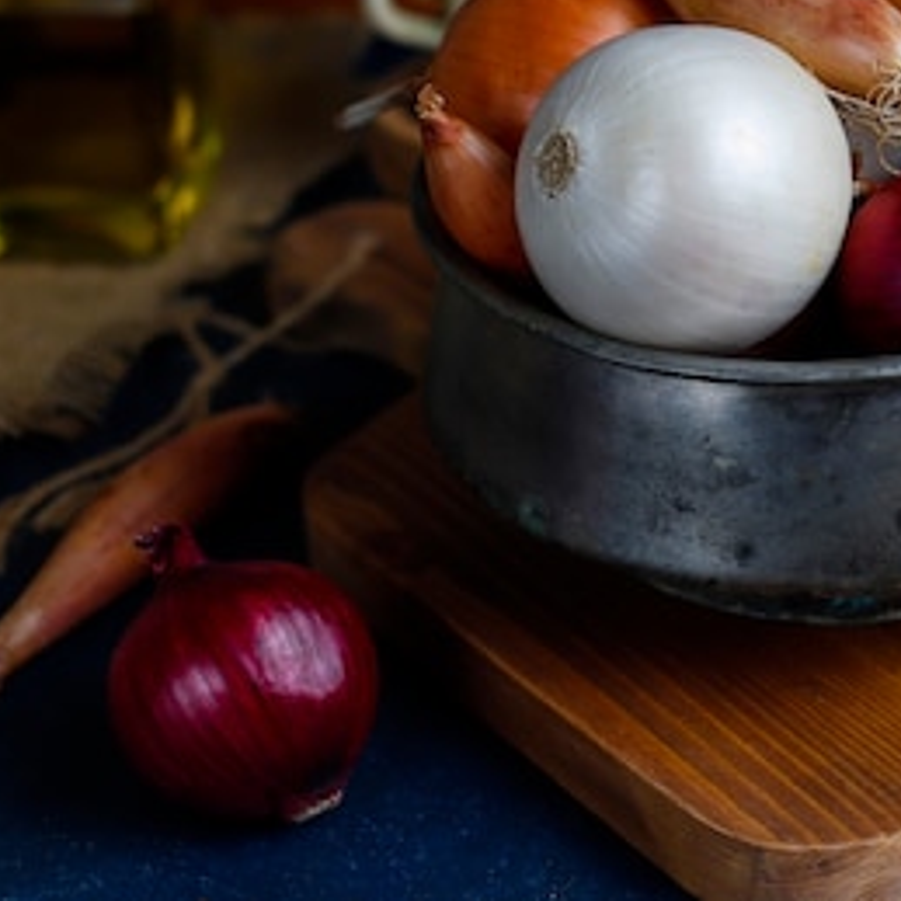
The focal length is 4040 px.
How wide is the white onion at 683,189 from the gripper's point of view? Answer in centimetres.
8.0cm

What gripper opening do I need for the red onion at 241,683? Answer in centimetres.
6.8cm

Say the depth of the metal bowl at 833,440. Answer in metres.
0.975m

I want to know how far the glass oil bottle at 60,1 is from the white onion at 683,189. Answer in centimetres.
40.4cm

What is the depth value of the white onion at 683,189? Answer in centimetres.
95.4cm

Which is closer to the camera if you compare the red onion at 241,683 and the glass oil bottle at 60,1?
the red onion

